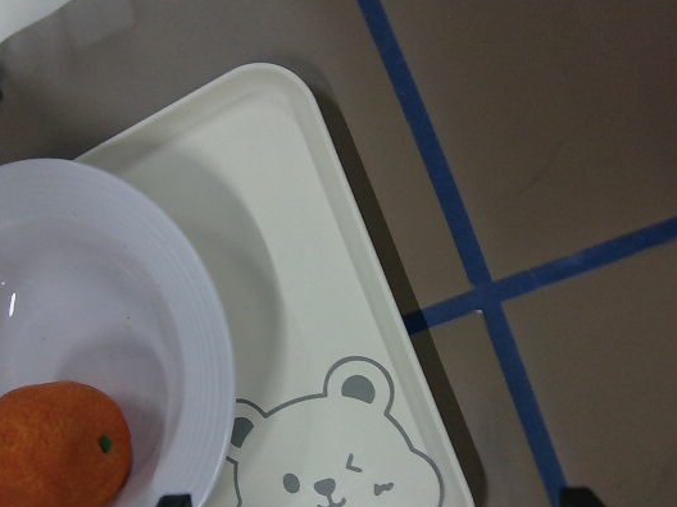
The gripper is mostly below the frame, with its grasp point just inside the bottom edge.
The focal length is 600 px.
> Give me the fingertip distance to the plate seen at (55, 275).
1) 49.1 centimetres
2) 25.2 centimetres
2
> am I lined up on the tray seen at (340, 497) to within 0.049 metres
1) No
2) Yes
1
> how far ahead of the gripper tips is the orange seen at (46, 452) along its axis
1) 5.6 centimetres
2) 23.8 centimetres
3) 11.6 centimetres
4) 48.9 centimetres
3
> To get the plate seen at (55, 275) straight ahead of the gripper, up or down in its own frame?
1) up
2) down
1
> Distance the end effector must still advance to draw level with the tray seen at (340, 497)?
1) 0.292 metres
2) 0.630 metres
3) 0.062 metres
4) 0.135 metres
4
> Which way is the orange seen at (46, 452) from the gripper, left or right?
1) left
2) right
1
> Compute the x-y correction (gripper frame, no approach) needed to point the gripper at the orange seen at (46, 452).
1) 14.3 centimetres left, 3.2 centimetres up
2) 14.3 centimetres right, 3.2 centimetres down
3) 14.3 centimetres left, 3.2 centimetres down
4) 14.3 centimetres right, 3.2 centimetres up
3
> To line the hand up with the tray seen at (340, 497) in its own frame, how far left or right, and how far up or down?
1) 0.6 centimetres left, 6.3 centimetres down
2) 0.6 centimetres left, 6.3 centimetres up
1
